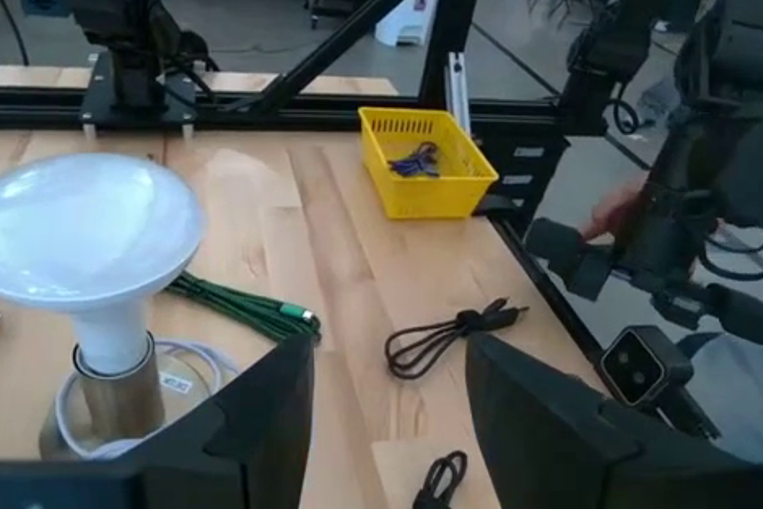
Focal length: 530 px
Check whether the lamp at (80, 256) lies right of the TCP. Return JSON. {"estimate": false}
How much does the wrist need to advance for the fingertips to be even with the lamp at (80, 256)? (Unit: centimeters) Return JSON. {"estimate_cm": 9.4}
